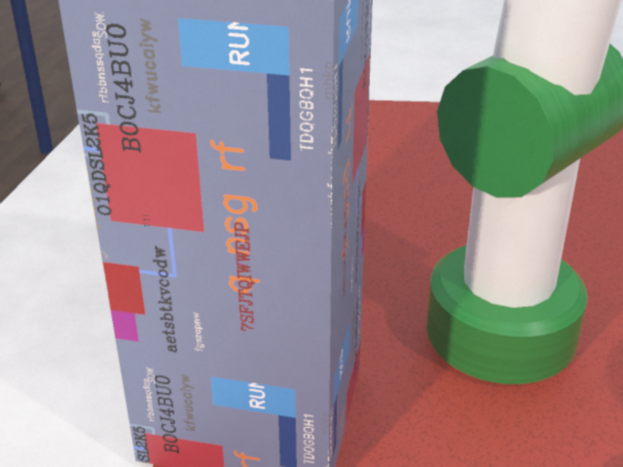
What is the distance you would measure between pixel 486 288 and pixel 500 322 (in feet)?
0.06

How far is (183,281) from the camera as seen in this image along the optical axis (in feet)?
0.99

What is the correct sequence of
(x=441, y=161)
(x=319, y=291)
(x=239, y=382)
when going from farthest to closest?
(x=441, y=161) > (x=239, y=382) > (x=319, y=291)

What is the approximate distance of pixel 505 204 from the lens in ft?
1.18

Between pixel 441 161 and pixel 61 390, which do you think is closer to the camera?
pixel 61 390

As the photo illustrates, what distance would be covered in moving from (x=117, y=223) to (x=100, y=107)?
0.04 metres

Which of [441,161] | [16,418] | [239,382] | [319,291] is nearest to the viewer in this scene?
[319,291]

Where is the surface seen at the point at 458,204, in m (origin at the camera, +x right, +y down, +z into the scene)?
(0.084, -0.016, 0.516)

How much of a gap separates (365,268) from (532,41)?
0.18 m

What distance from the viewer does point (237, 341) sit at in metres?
0.31

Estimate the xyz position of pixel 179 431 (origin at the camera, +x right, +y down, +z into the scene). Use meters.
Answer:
(-0.050, 0.075, 0.345)

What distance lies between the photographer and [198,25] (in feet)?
0.81

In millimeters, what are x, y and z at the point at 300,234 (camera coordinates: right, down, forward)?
(-3, 0, 281)

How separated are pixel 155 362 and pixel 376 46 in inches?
17.44

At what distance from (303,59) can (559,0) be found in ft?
0.36

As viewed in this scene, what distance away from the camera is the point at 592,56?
322mm

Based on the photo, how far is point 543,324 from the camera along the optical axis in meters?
0.38

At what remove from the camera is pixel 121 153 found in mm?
278

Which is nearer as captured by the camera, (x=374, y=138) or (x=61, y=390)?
(x=61, y=390)

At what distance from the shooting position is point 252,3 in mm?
241

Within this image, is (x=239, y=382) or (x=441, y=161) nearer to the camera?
(x=239, y=382)

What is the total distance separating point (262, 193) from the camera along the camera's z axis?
0.902 ft

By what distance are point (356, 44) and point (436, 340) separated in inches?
6.59
